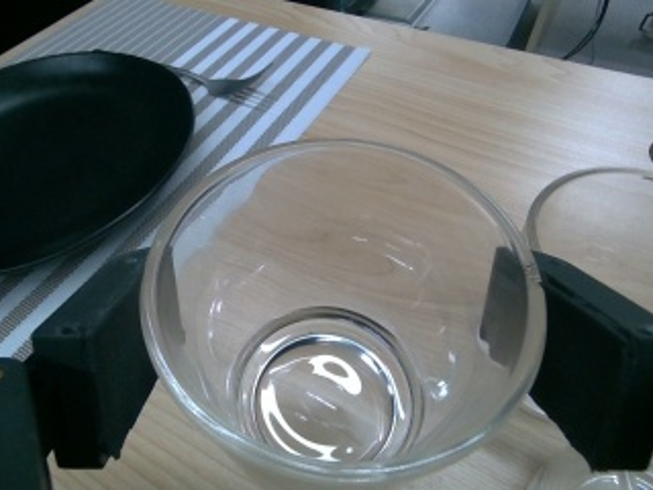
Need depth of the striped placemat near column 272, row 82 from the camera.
35.5 cm.
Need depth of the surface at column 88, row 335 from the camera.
6.1 cm.
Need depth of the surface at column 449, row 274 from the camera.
10.5 cm.
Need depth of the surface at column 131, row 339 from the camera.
7.5 cm.
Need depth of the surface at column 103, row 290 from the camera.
7.3 cm.
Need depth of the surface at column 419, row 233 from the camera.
10.7 cm.
